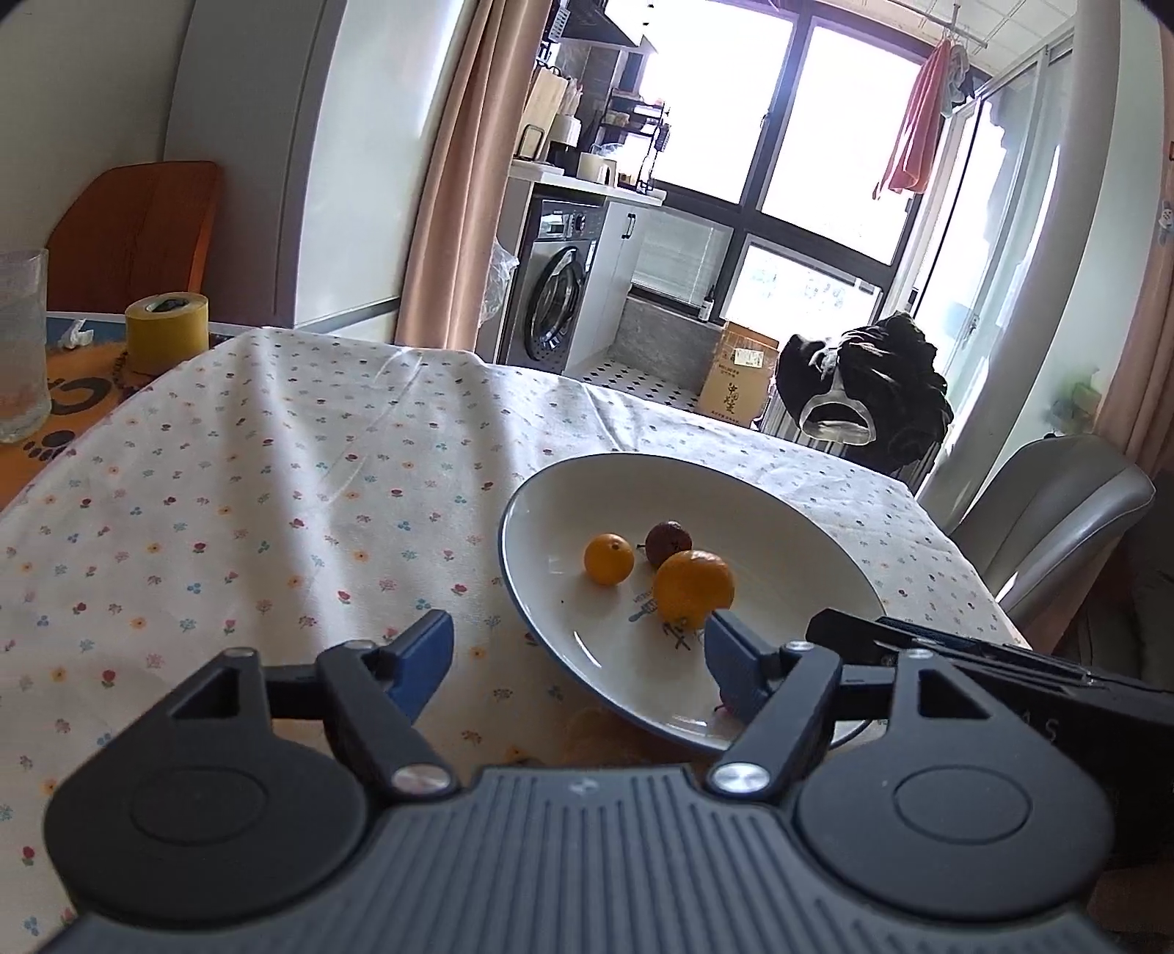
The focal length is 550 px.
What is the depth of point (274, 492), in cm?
25.6
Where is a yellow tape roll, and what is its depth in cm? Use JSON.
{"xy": [165, 326], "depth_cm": 33.2}
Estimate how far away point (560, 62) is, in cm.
215.1
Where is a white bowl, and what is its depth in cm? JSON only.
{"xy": [609, 634], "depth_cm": 25.0}
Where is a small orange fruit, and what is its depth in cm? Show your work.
Position in the image: (609, 558)
Edge pixels: (609, 533), (609, 585)
Size in pixels = 585 - 533 = 52 px
True size: about 2.6 cm
Depth = focal length * true size / size in pixels = 550 * 2.6 / 52 = 27.5 cm
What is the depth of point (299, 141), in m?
0.681
